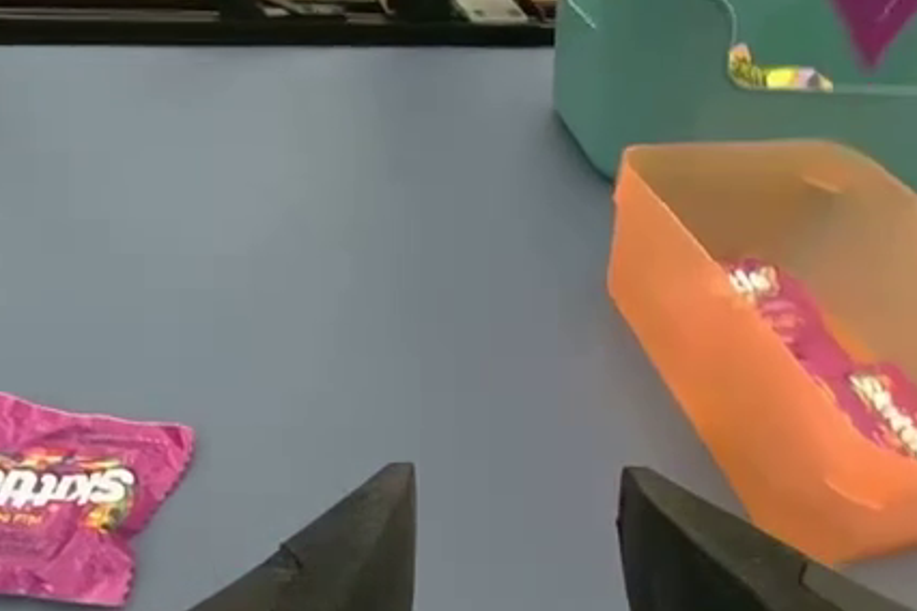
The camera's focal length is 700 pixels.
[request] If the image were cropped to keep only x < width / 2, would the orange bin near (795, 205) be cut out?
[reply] yes
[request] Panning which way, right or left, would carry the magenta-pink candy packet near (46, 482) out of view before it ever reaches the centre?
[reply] right
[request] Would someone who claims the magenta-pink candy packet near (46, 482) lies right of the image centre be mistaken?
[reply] yes
